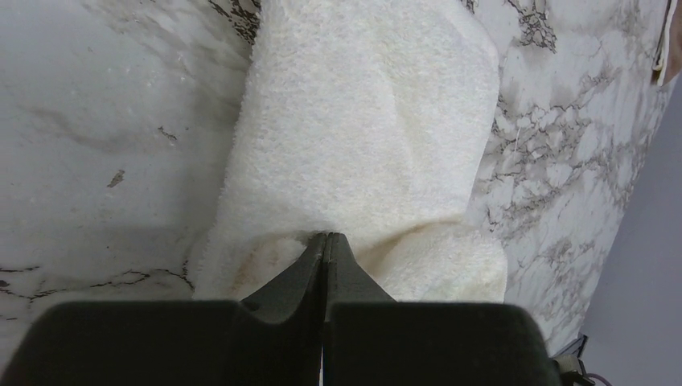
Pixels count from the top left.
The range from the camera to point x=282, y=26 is 11.2 centimeters.
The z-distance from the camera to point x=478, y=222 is 26.6 centimeters.
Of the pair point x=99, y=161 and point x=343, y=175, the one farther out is point x=343, y=175.
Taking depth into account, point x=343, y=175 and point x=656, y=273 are 79.0 centimeters apart.
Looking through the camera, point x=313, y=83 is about 12.5 centimeters away.
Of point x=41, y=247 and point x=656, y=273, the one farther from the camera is point x=656, y=273.
